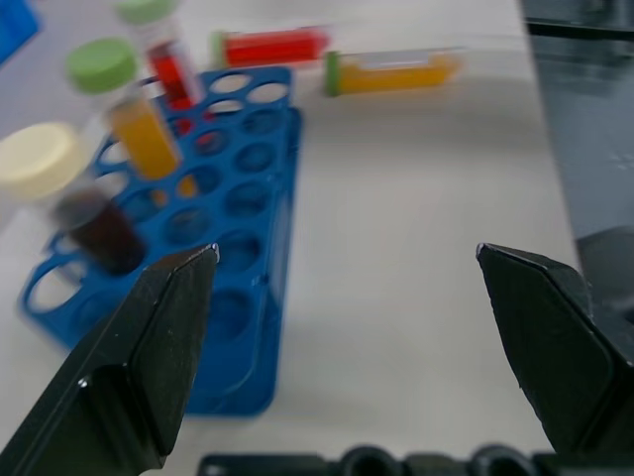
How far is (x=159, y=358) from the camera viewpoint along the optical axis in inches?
2.66

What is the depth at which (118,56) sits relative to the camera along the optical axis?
0.650 ft

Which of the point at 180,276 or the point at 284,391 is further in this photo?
the point at 284,391

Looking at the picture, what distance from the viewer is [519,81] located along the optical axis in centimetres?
33.2

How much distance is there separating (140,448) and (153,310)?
0.02 metres

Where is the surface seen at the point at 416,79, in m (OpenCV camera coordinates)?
(0.085, -0.136, 0.332)

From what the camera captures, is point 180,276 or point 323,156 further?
point 323,156

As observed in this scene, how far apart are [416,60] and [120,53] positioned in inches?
9.06

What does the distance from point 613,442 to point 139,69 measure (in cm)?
23.7

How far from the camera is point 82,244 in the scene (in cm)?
19.1

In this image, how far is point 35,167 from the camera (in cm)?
15.3

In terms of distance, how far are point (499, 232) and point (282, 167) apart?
0.14 m

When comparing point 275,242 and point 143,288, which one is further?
point 275,242

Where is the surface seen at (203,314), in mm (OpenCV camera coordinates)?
(-27, 18, 91)

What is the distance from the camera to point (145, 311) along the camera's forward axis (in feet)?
0.22

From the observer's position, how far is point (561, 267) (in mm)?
77

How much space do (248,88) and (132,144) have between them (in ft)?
0.34

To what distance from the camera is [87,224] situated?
182mm

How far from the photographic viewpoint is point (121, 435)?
0.203 ft

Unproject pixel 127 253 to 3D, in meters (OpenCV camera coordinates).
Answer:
(-0.099, 0.008, 0.202)

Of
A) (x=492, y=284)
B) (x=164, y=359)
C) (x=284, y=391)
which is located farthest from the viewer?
(x=284, y=391)

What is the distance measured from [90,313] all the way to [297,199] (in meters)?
0.15

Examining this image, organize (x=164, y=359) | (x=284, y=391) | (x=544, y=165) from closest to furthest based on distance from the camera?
(x=164, y=359) → (x=284, y=391) → (x=544, y=165)
